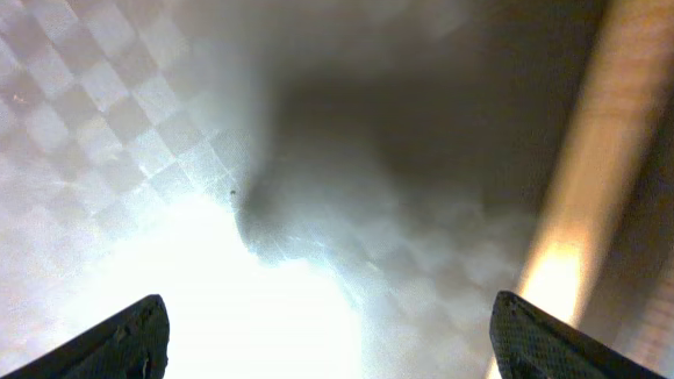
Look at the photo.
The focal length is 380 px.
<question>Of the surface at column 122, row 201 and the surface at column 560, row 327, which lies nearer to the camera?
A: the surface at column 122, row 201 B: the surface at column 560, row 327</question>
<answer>B</answer>
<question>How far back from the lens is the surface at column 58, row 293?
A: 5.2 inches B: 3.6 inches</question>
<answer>A</answer>
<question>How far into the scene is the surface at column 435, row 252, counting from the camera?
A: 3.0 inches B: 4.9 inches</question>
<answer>B</answer>
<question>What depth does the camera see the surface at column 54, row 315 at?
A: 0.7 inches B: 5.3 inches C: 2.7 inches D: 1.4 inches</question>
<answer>B</answer>
